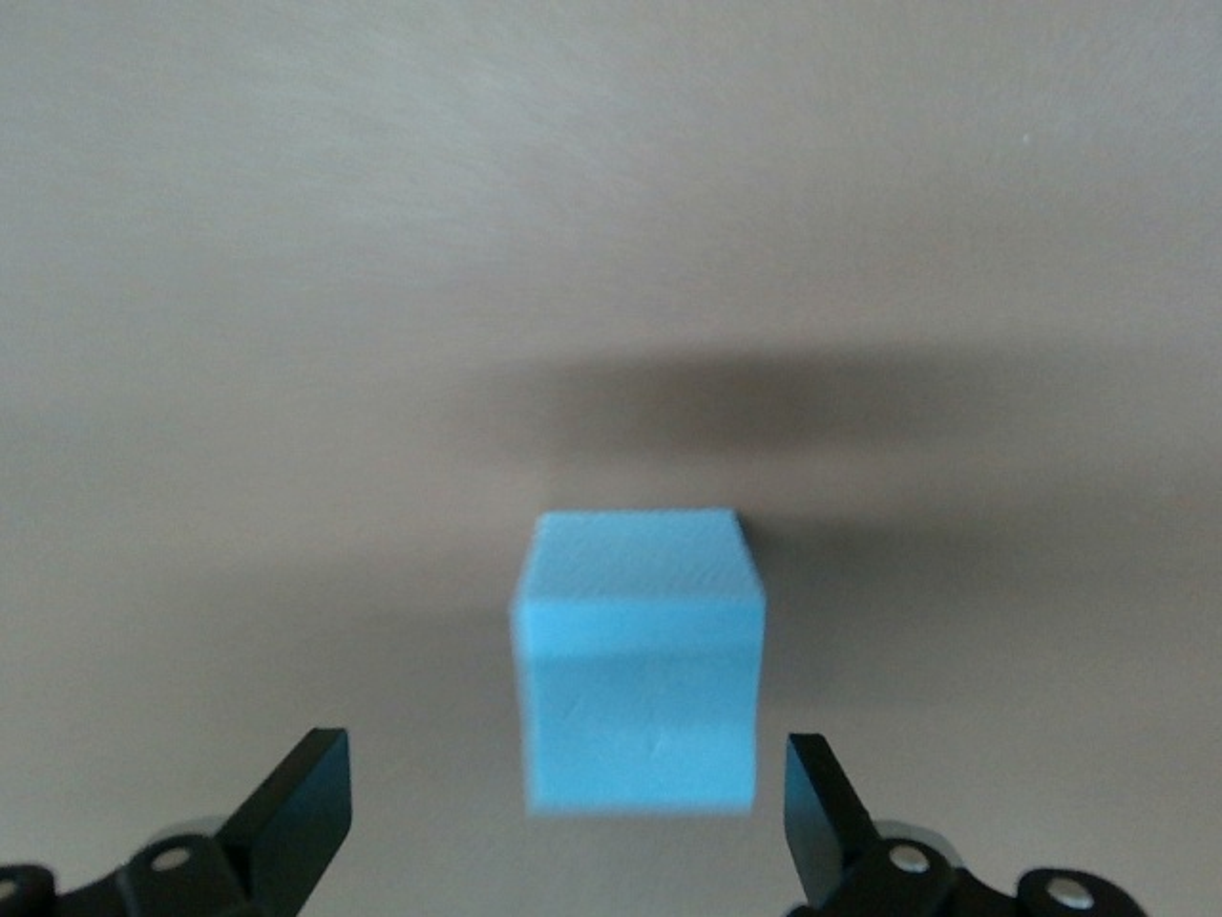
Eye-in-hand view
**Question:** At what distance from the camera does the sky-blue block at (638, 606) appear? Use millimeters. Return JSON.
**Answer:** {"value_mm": 158}

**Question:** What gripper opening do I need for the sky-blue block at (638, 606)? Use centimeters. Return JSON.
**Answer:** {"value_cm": 5.4}

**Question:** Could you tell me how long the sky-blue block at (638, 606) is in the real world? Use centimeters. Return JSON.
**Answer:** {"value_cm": 8.0}

